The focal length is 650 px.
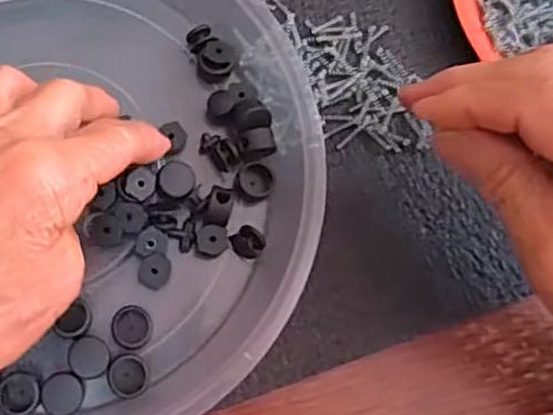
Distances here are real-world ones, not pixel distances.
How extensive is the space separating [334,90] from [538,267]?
125 mm

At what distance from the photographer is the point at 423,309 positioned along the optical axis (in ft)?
1.02

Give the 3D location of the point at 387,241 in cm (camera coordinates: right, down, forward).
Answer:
(4.7, 1.4, 31.6)

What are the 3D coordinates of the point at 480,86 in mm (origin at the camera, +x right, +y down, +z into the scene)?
(68, -43, 243)

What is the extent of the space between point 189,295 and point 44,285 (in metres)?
0.11

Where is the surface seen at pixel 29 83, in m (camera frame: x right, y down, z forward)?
(-0.096, -0.048, 0.240)

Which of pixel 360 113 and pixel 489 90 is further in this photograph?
pixel 360 113

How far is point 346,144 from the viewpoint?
320 mm

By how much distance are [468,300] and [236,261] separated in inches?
3.99

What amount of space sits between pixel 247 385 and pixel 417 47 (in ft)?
0.59

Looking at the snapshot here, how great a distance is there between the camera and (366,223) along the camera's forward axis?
0.32 metres

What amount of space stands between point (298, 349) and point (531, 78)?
140 millimetres

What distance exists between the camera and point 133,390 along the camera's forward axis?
0.28 meters

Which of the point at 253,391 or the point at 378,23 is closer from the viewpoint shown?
the point at 253,391

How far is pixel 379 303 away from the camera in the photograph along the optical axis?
1.010 feet

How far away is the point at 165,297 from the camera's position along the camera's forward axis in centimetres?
29.3

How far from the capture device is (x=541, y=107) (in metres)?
0.23

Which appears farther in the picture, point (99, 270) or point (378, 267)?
point (378, 267)

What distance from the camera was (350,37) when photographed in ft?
1.08

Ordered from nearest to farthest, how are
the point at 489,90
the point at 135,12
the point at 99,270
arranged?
the point at 489,90, the point at 99,270, the point at 135,12

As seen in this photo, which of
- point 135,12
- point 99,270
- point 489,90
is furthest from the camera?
point 135,12

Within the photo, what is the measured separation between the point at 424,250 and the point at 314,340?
0.07 m

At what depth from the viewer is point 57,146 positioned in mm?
197
